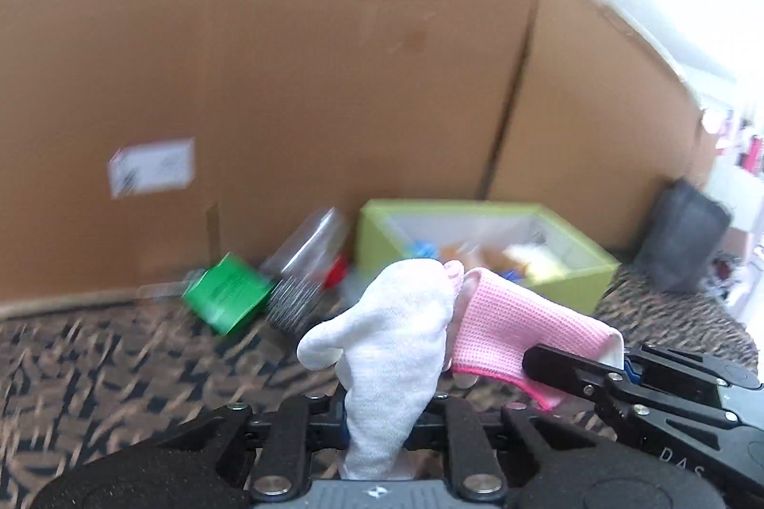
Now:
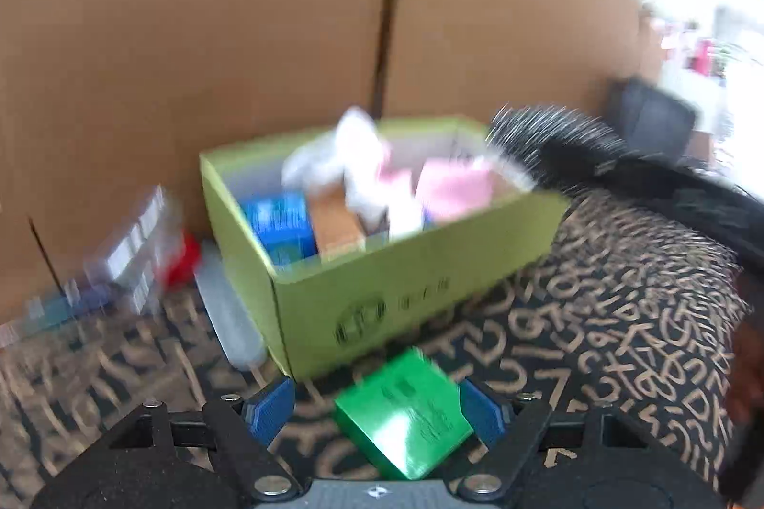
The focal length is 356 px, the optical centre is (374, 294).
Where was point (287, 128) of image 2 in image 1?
[423, 193]
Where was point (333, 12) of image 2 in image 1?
[470, 113]
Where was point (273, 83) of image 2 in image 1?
[422, 159]
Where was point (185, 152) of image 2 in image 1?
[352, 196]
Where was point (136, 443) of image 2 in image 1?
on the gripper
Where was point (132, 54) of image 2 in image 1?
[332, 111]
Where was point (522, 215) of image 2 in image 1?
[577, 287]
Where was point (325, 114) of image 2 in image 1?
[450, 188]
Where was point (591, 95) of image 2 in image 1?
[645, 192]
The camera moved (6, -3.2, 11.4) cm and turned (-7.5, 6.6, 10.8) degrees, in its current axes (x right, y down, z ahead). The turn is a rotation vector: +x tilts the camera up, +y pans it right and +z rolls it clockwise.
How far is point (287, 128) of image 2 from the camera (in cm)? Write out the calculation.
Match in image 1: (423, 193)
Lens distortion: too large to triangulate
Estimated depth ≈ 28.3 cm
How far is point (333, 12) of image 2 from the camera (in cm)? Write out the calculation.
Match in image 1: (470, 113)
Lens distortion: too large to triangulate
Estimated depth ≈ 22.8 cm
